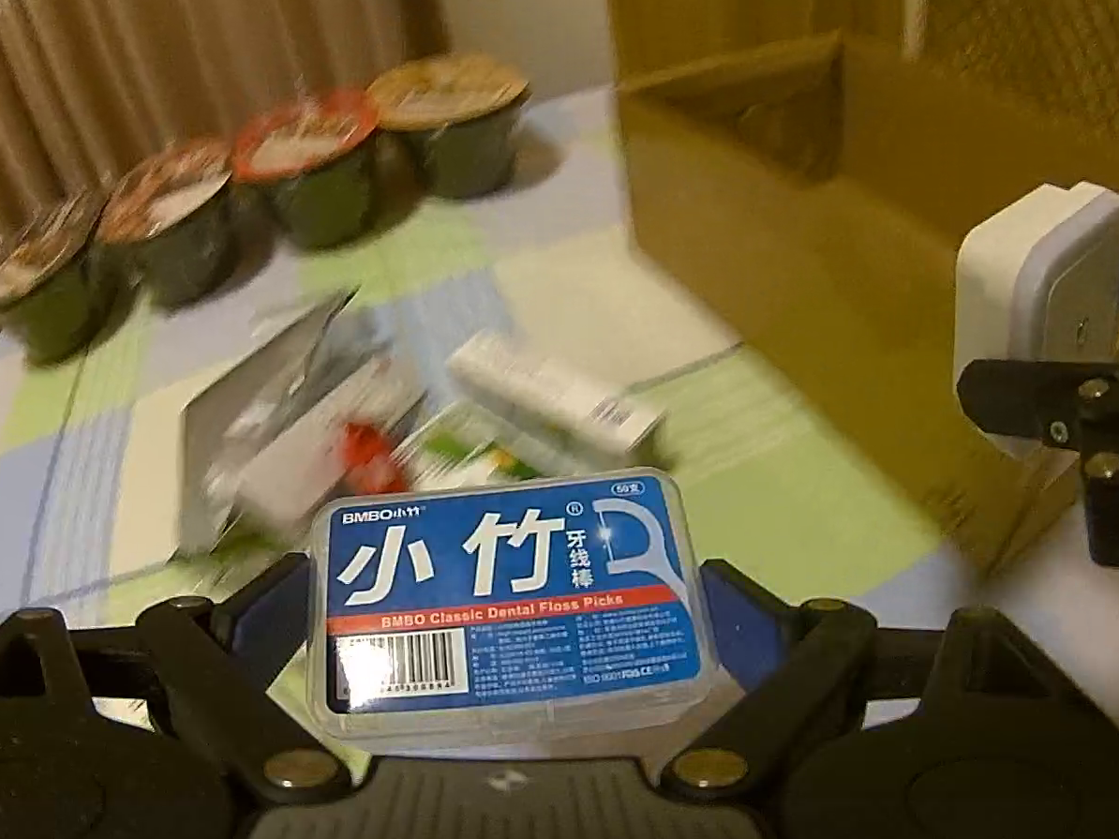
I'd like the real length of the blue label, please. Roughly is fine. Don't use digits.
seven centimetres
How far is the cardboard box at 840,260 from where the picture was taken? Roughly is fine. Don't use digits.
twenty-eight centimetres
